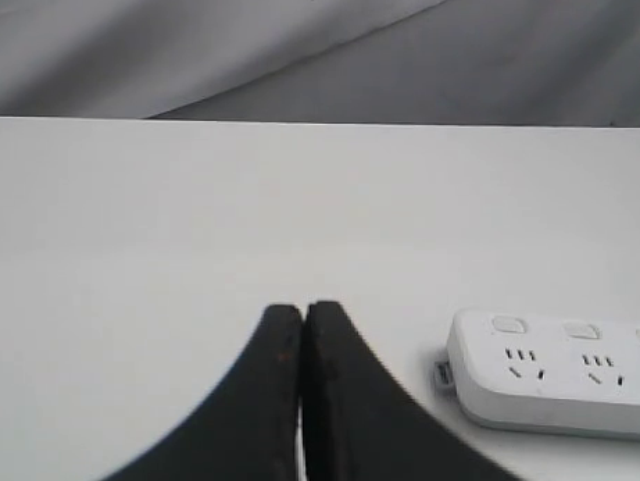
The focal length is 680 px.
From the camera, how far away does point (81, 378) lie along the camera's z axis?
365 mm

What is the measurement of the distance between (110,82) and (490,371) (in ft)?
2.312

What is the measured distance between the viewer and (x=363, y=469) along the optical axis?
0.227 feet

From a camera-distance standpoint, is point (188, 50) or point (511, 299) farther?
point (188, 50)

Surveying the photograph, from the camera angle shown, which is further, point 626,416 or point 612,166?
point 612,166

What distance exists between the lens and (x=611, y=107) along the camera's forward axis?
1.085m

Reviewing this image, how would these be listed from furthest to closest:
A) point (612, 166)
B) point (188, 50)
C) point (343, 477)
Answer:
1. point (188, 50)
2. point (612, 166)
3. point (343, 477)

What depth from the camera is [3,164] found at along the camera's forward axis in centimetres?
55.7

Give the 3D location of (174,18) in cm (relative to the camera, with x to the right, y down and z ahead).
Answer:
(-18.7, -28.4, 85.9)

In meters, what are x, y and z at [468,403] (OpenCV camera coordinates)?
(0.074, 0.081, 0.352)

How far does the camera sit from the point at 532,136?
0.678 m

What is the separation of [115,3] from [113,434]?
2.126 feet

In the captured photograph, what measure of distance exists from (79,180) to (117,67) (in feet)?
1.270

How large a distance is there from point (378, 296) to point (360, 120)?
60.2 cm

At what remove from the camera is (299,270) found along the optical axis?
1.507 ft

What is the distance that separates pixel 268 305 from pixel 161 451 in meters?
0.355

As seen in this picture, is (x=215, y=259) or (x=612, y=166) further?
(x=612, y=166)

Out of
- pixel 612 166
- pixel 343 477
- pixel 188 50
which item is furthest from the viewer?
pixel 188 50

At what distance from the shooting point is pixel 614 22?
39.59 inches

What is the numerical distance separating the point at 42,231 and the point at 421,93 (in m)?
0.657

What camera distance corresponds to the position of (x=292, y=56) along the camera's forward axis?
92.2 centimetres

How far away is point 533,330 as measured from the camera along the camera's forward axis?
1.253 feet

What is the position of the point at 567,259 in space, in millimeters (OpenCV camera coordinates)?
(174, 13, 493)
